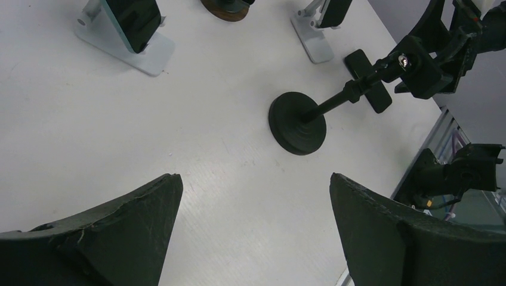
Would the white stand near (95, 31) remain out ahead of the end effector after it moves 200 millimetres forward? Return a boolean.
True
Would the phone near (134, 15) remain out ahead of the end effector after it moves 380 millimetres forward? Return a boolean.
False
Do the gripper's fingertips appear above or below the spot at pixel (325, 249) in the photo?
In the photo, the gripper's fingertips are above the spot at pixel (325, 249).
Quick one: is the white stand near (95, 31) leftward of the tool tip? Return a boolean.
True
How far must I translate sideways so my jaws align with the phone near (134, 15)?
For the phone near (134, 15): 13.2 centimetres to the left.
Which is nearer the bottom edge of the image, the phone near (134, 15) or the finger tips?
The finger tips are nearer the bottom of the image than the phone near (134, 15).
